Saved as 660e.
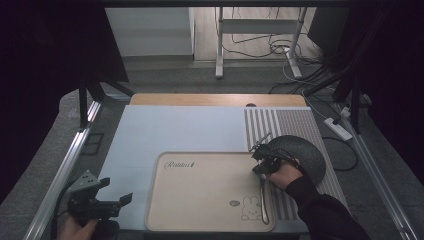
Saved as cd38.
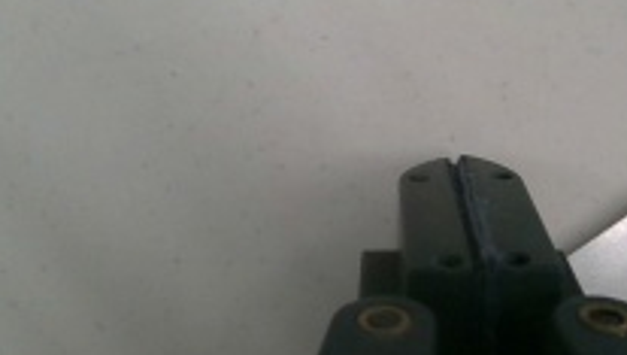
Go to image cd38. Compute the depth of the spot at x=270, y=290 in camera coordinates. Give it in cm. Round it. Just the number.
12

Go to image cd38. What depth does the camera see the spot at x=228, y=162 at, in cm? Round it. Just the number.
12

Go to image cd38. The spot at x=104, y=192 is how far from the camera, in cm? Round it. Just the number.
12

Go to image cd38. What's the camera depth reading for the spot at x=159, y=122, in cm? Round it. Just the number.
12

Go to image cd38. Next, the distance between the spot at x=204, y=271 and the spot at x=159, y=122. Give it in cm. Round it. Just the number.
3

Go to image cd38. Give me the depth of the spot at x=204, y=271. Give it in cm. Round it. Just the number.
12

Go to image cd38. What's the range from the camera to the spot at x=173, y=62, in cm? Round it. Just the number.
12

